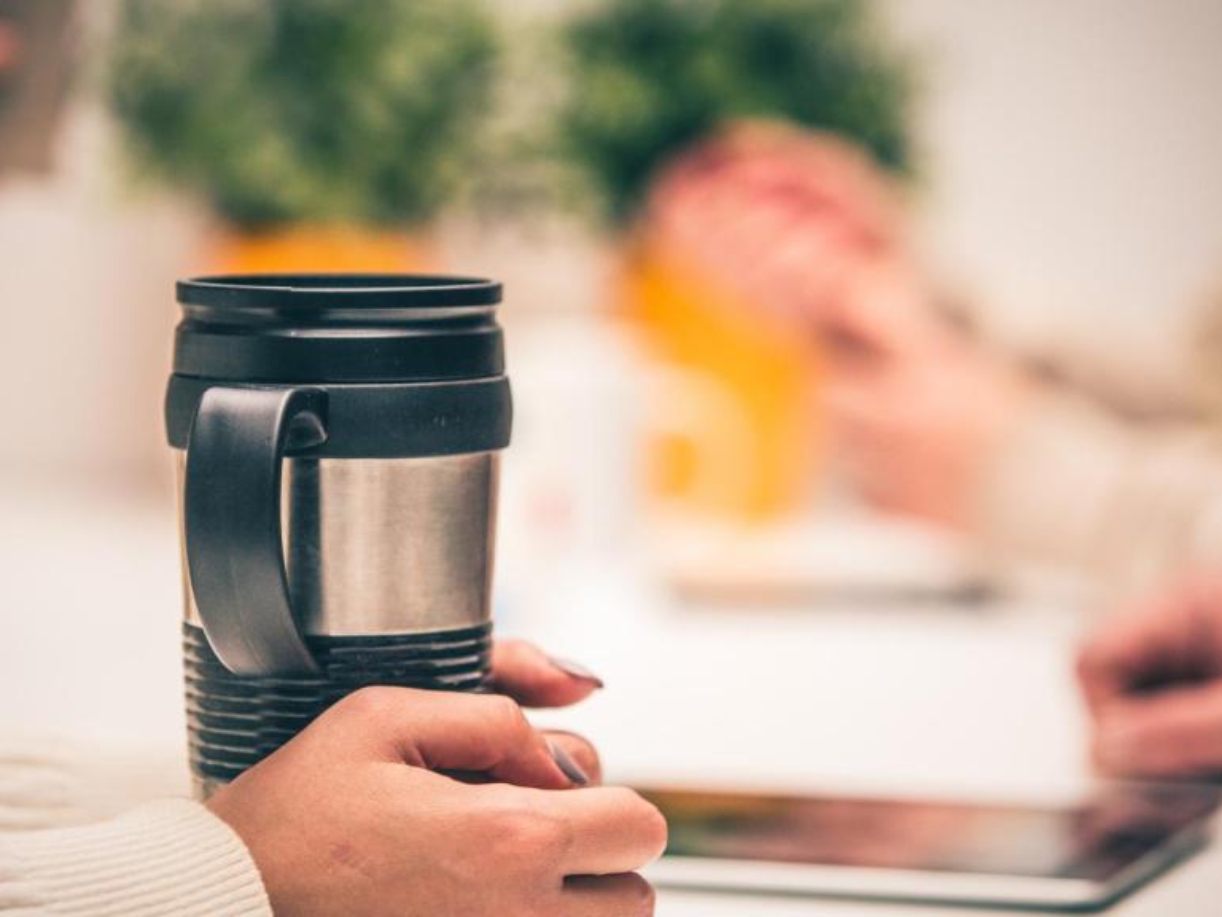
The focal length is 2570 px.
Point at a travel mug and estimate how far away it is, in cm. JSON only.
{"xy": [331, 495], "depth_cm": 67.2}
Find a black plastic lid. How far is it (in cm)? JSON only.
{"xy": [338, 327], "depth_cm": 67.4}
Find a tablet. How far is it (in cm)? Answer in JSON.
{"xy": [930, 844], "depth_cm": 86.8}
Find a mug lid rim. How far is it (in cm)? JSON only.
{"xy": [336, 288], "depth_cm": 69.8}
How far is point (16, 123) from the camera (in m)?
1.281
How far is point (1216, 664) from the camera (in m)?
1.073
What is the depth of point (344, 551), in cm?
67.3
